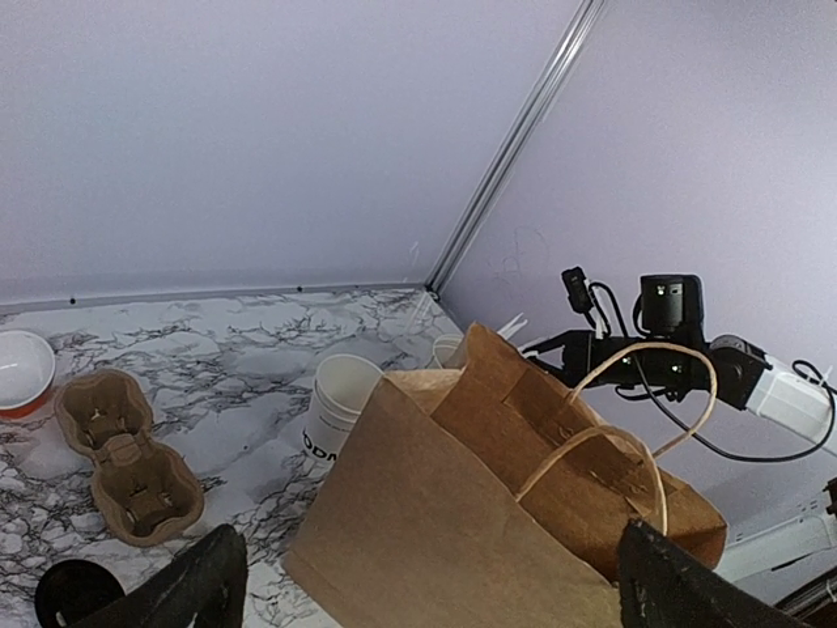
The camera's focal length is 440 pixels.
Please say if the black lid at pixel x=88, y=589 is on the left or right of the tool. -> left
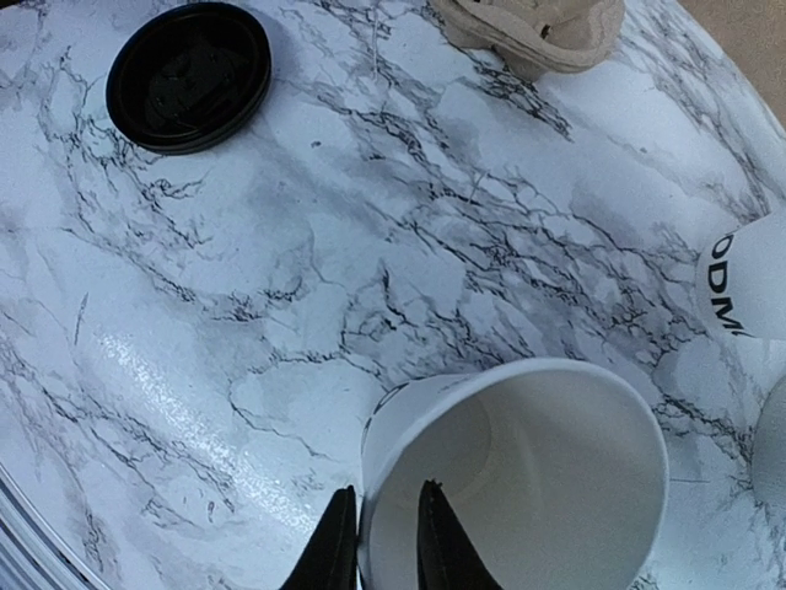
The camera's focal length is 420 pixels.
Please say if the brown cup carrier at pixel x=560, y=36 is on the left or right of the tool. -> right
